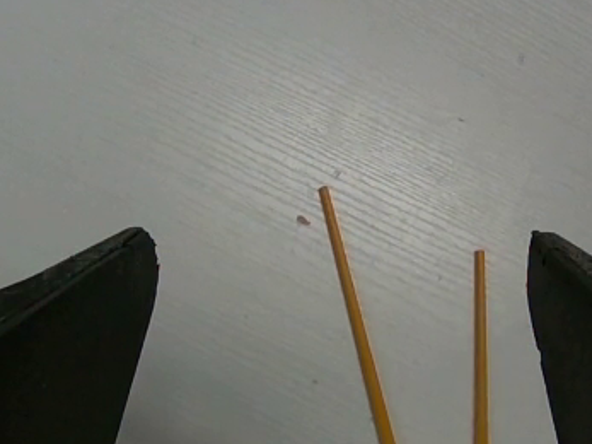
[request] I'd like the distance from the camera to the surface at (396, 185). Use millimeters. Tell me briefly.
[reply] Around 348 mm.
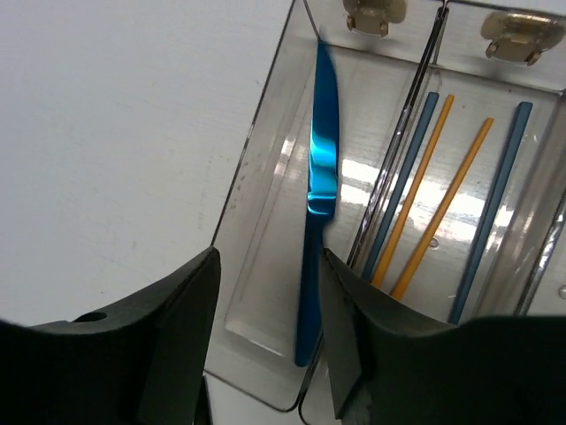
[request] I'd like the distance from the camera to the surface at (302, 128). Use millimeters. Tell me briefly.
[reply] Around 248 mm.
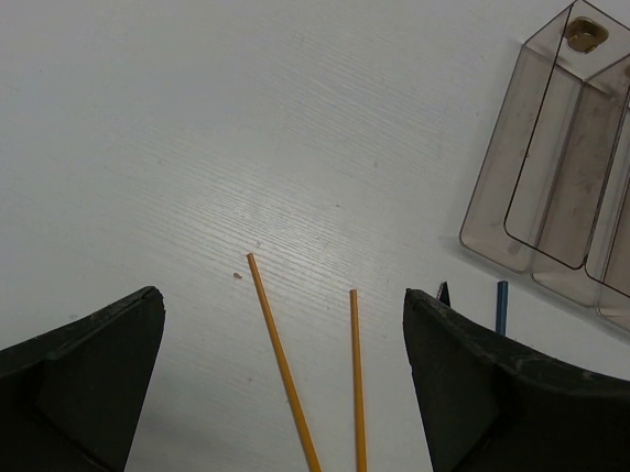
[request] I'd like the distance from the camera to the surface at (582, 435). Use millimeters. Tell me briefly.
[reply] Around 56 mm.
